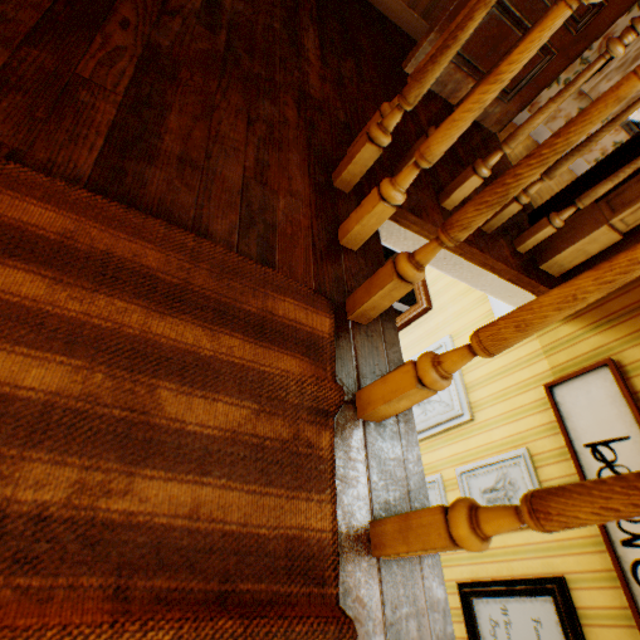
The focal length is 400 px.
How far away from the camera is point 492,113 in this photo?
3.72 metres

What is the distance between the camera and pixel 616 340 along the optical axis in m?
2.41

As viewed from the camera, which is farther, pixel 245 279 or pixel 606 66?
pixel 606 66

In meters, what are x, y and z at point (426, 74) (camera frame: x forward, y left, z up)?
(1.37, -0.36, 0.83)

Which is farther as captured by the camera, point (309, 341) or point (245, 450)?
point (309, 341)

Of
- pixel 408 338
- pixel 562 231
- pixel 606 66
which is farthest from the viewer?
pixel 606 66

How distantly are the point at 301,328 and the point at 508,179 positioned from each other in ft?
2.08

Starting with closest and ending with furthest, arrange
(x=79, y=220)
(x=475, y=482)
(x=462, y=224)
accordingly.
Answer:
(x=79, y=220), (x=462, y=224), (x=475, y=482)

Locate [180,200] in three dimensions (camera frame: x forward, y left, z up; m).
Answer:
(1.17, 0.41, 0.35)

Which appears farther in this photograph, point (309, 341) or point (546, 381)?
point (546, 381)

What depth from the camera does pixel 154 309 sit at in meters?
0.90

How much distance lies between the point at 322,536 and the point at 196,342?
0.51m

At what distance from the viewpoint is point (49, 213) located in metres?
0.89

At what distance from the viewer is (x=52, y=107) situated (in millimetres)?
1076

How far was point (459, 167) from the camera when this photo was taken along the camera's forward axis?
9.16 ft

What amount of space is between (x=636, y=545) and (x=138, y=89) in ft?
9.75

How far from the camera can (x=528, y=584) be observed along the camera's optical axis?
2.40 metres

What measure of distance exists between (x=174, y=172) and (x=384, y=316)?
2.72ft

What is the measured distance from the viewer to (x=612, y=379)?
7.68ft

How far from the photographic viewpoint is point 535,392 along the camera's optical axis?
2729 mm

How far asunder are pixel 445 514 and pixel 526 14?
145 inches

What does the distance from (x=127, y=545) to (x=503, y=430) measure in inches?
108

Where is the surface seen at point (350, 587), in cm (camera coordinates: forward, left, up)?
(87, -6, -58)
